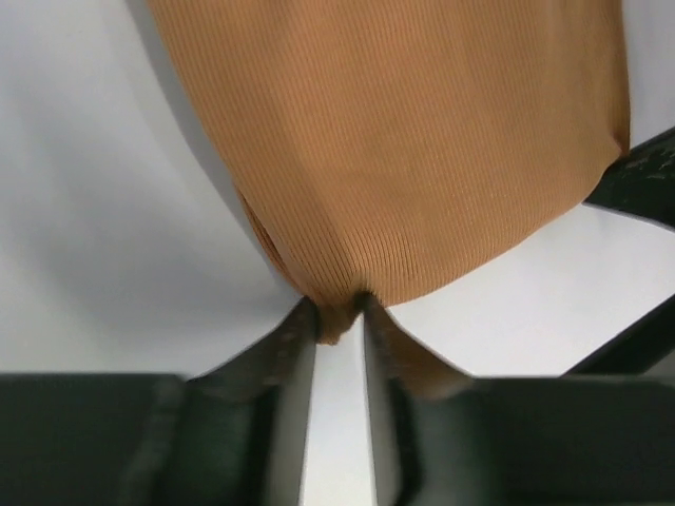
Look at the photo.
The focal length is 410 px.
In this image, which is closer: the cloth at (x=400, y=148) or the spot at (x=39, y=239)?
The spot at (x=39, y=239).
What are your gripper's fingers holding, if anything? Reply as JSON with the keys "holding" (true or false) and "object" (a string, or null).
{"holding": true, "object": "ribbed orange-brown fabric"}
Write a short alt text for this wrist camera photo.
A robot gripper pinches the corner of a piece of ribbed orange-brown fabric over a white surface.
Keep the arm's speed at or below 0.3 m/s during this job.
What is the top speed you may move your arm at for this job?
0.3 m/s
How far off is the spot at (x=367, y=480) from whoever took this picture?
18.1 centimeters.
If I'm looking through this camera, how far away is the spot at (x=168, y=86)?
12.0 centimeters.
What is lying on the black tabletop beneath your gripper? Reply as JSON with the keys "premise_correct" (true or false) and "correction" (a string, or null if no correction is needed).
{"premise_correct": false, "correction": "The surface beneath the gripper is white, not black; a piece of ribbed fabric is on it."}
